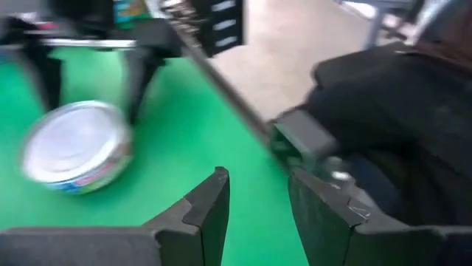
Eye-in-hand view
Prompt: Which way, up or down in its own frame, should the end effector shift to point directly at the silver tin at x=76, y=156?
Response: down

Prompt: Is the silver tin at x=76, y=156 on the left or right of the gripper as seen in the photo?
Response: left

